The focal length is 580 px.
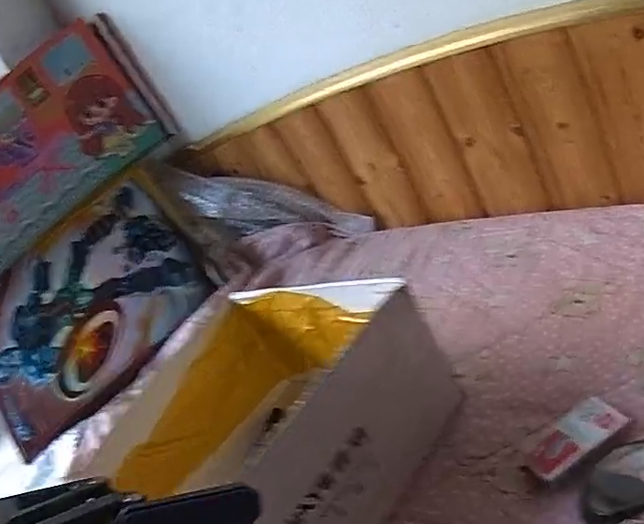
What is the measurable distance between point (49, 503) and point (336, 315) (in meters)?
0.313

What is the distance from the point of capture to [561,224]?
0.600m

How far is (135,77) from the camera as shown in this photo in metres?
0.957

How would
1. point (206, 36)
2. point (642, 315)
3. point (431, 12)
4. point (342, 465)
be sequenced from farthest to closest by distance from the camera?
point (206, 36) → point (431, 12) → point (642, 315) → point (342, 465)

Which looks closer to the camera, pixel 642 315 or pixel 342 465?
pixel 342 465

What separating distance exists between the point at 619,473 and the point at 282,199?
68.3 cm

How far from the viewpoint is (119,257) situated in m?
0.907

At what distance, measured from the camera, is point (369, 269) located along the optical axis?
29.34 inches

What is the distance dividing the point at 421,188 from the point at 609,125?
27.7 cm

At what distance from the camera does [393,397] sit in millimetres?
382

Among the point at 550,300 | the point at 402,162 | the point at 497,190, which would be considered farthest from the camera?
the point at 402,162

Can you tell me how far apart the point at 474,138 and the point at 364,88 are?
156 millimetres

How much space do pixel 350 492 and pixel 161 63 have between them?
80.9 cm

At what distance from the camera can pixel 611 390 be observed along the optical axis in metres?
0.368

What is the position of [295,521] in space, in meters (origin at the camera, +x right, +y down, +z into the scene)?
(-0.018, 0.151, 0.315)

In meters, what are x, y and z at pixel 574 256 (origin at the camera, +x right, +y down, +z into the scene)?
(0.249, -0.015, 0.539)

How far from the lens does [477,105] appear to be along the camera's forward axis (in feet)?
2.076

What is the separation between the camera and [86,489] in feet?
0.674

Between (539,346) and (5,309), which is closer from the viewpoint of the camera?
(539,346)

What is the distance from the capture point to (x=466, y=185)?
27.97 inches

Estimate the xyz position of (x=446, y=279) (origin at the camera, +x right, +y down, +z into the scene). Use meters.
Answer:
(0.136, 0.018, 0.624)

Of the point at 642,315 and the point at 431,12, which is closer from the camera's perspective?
the point at 642,315

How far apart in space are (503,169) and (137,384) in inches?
23.16
